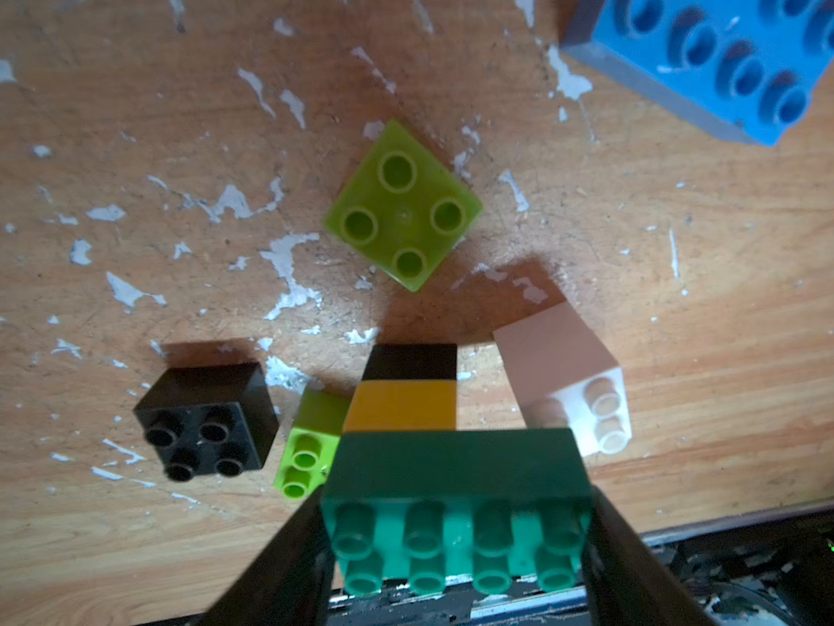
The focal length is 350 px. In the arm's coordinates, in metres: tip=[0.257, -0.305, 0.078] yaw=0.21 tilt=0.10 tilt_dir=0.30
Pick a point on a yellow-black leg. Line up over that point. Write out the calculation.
Yellow-black leg: at (404, 400)
Spot straight below the gripper: (454, 501)
Gap right in the picture ≈ -0.014 m
Gap up in the picture ≈ 0.007 m
Picture right, in the arm's axes = (cos(yaw), sin(yaw)) = (cos(0.21), sin(0.21)) = (0.978, 0.208)
Picture up, in the arm's axes = (-sin(yaw), cos(yaw)) = (-0.208, 0.978)
Move = gap right × picture right + gap up × picture up = -0.014 × (0.978, 0.208) + 0.007 × (-0.208, 0.978) = (-0.015, 0.004) m
Target = tip + move = (0.257, -0.305) + (-0.015, 0.004) = (0.242, -0.301) m
Length of the move = √((-0.015)² + 0.004²) = 0.016 m
Lined up already (within 0.02 m)? 0.016 < 0.02, so yes
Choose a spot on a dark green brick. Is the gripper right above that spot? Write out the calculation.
Dark green brick: at (455, 468)
Spot straight below the gripper: (454, 501)
Gap right in the picture ≈ 0.000 m
Gap up in the picture ≈ 0.017 m
Picture right, in the arm's axes = (cos(yaw), sin(yaw)) = (cos(0.21), sin(0.21)) = (0.978, 0.208)
Picture up, in the arm's axes = (-sin(yaw), cos(yaw)) = (-0.208, 0.978)
Move = gap right × picture right + gap up × picture up = 0.000 × (0.978, 0.208) + 0.017 × (-0.208, 0.978) = (-0.004, 0.017) m
Target = tip + move = (0.257, -0.305) + (-0.004, 0.017) = (0.253, -0.288) m
Length of the move = √((-0.004)² + 0.017²) = 0.017 m
Lined up (within 0.02 m)? 0.017 < 0.02, so yes
